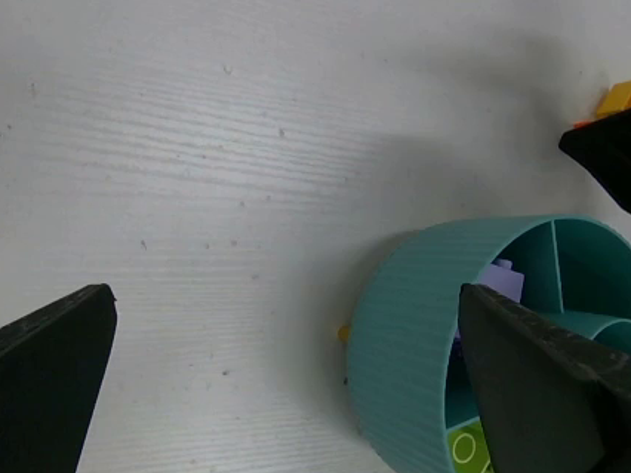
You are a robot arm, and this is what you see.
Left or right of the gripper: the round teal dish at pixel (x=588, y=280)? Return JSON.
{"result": "right"}
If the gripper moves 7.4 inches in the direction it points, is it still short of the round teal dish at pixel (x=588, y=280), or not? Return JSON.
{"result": false}
